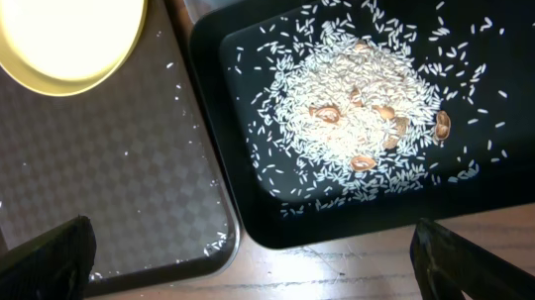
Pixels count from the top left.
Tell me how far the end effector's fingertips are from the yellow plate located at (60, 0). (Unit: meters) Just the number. 0.322
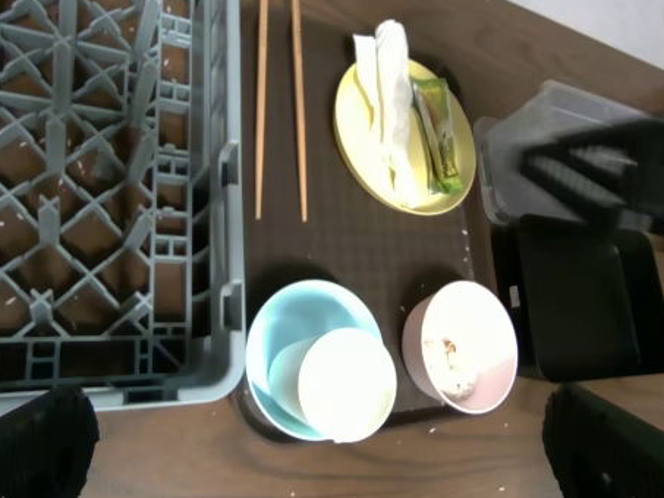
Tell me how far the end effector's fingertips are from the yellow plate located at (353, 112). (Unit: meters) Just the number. 0.436
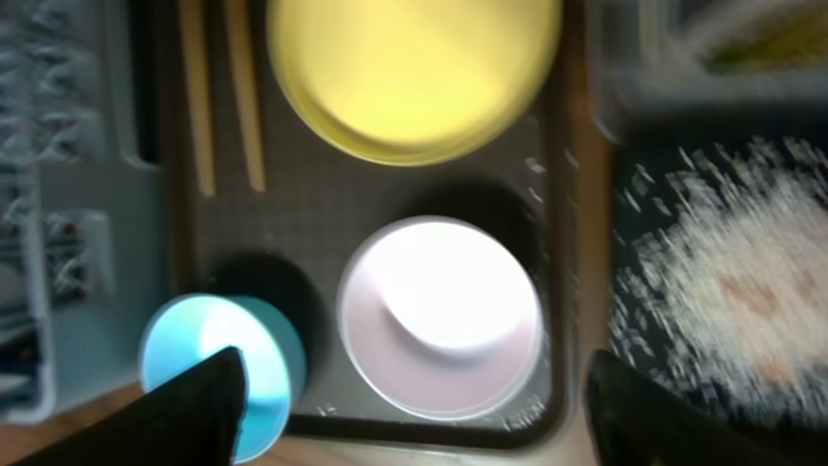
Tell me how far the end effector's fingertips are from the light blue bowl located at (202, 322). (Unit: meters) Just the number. 0.287
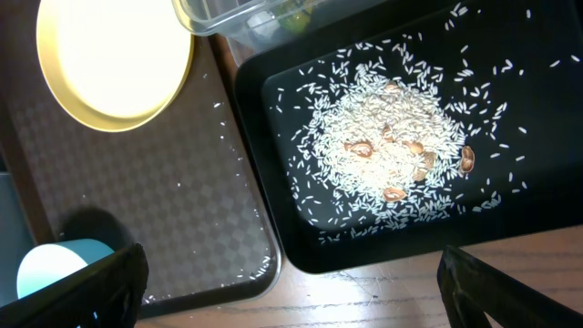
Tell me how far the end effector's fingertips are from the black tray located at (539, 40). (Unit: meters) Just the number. 0.257
